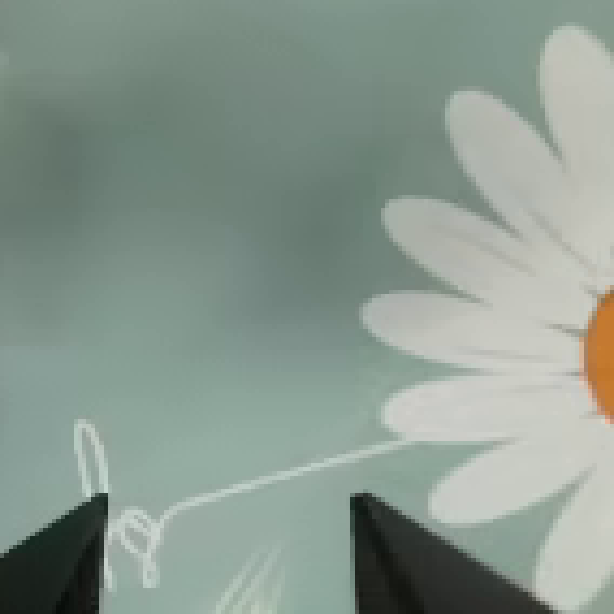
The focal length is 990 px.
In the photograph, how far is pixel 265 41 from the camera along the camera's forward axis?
19.9 cm

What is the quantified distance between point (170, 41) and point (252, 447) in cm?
9.3

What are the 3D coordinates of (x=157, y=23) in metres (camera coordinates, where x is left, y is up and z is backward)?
(0.031, 0.058, -0.204)

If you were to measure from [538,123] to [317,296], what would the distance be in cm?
5.7

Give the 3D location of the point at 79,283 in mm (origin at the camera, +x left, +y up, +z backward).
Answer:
(53, 6, -230)

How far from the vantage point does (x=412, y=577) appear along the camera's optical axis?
6.11 inches

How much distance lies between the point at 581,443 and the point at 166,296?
0.311 ft

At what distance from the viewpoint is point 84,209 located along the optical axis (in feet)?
0.730

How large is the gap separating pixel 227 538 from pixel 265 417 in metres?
0.037

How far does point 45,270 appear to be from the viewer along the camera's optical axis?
23.1 cm

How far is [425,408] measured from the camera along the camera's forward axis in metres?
0.217

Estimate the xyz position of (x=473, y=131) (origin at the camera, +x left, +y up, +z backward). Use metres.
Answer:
(-0.032, 0.033, -0.194)

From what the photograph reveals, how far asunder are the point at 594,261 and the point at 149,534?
12.8 centimetres

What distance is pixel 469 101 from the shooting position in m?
0.192

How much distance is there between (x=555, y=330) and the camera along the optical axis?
20.3cm

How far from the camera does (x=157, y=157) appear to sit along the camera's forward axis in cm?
21.3

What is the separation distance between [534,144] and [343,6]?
0.147 ft

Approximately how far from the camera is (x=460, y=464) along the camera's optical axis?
21.9cm
